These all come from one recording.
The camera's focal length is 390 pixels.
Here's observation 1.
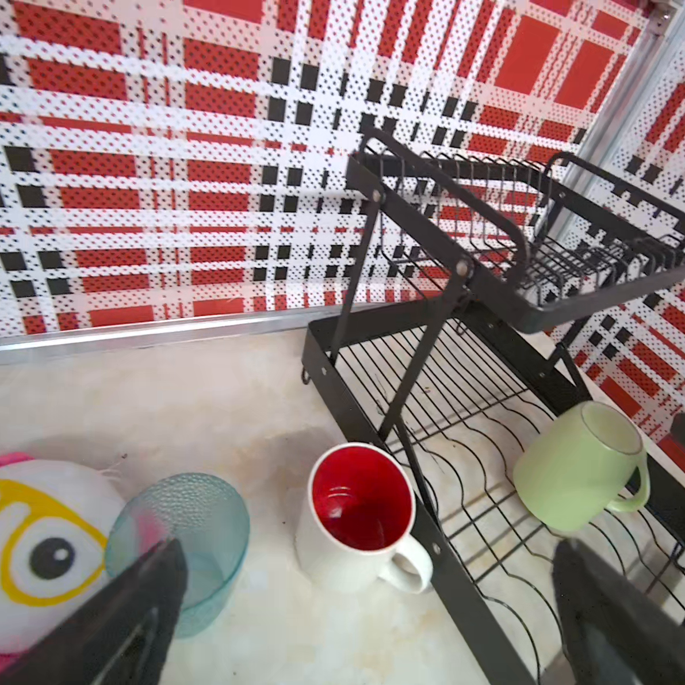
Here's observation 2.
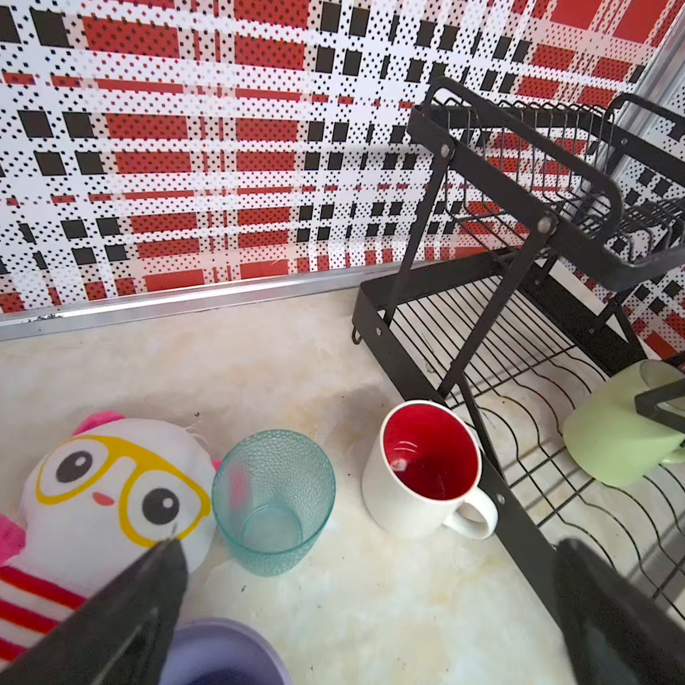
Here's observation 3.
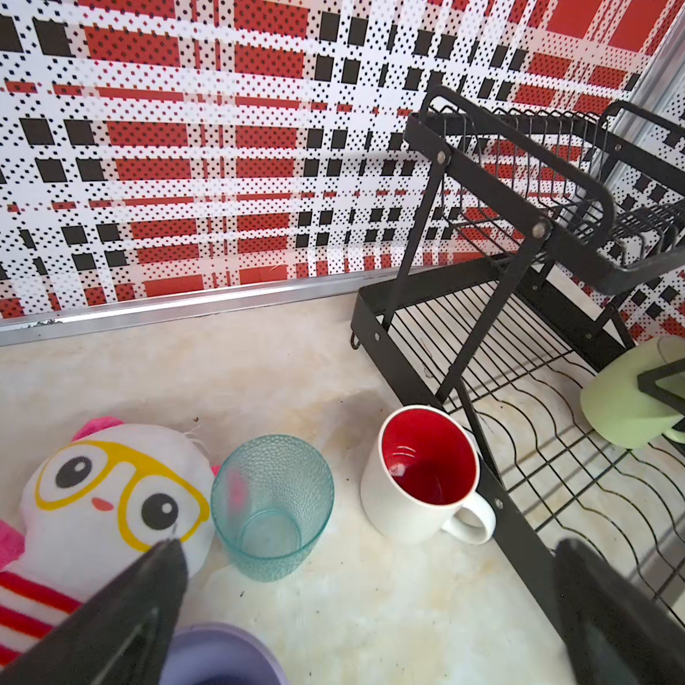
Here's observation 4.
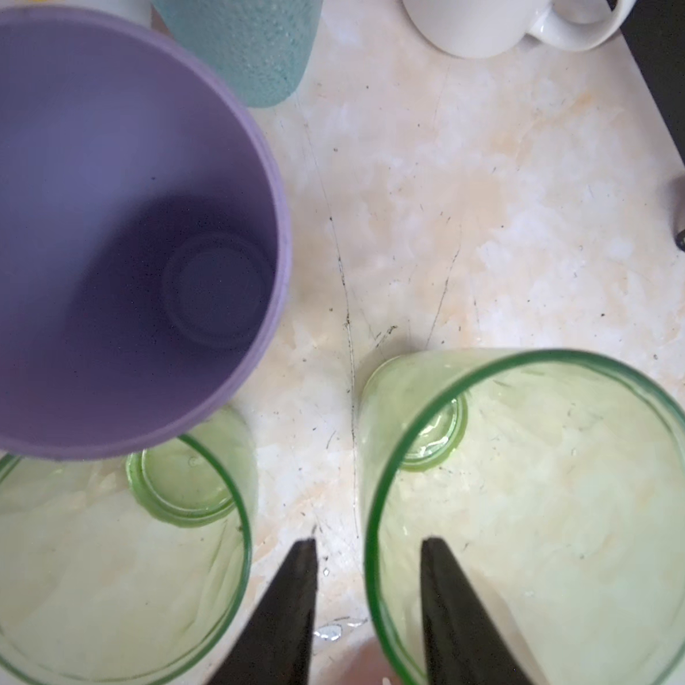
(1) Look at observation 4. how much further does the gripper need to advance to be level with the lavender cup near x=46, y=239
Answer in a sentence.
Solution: Along the gripper's pointing direction, the lavender cup near x=46, y=239 lies ahead of the fingertips by 6.0 cm.
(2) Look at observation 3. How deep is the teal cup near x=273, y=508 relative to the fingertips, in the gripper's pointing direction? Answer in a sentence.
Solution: Along the tool axis, the teal cup near x=273, y=508 sits beyond the tool tip by 17.2 cm.
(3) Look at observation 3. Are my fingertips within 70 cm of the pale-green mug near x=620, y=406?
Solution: Yes.
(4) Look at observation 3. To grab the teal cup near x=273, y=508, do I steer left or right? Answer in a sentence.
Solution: With the gripper as reference, the teal cup near x=273, y=508 sits to the left.
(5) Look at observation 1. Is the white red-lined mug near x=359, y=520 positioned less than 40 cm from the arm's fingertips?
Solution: Yes.
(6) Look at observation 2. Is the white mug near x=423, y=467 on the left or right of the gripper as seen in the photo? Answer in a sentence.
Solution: In the photo, the white mug near x=423, y=467 is found to the right of the gripper.
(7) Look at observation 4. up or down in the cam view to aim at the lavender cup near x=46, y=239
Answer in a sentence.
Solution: To face the lavender cup near x=46, y=239 head-on, the arm should shift in its camera frame up.
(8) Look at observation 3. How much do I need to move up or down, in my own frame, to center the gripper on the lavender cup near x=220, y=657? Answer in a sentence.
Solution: The vertical component of the lavender cup near x=220, y=657's offset from the gripper axis, in the wrist image, is 13.7 cm down.
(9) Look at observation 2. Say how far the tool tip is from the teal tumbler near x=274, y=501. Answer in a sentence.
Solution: From the end effector fingertips to the teal tumbler near x=274, y=501 it is 25.7 cm.
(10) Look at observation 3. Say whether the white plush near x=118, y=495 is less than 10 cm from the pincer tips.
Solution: No.
